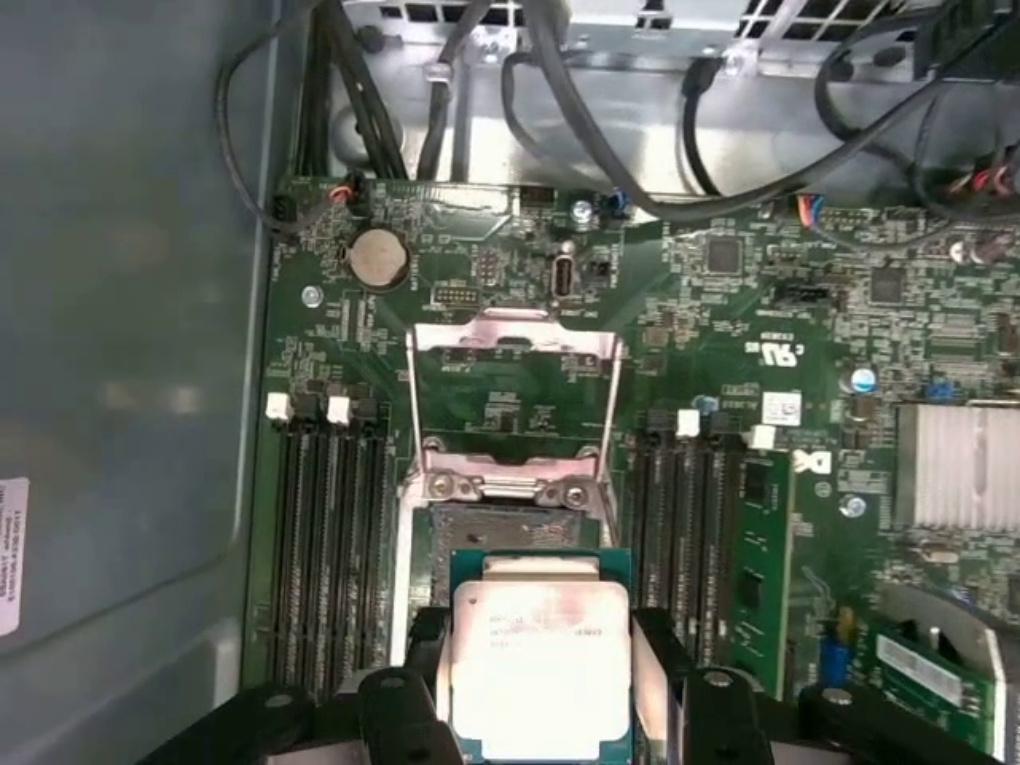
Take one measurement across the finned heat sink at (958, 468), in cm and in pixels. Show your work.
Real span ≈ 4.0 cm
Opposite edges: (957, 526), (961, 406)
Span in pixels = √((961 - 957)² + (526 - 406)²) = 120 px
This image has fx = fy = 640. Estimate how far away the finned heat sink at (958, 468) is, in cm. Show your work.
Depth = focal length × real span / span in pixels = 640 × 4.0 / 120 = 21.3 cm
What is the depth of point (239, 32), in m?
0.20
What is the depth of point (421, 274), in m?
0.23
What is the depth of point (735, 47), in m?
0.24
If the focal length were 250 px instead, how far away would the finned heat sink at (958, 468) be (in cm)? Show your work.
Depth = focal length × real span / span in pixels = 250 × 4.0 / 120 = 8.3 cm
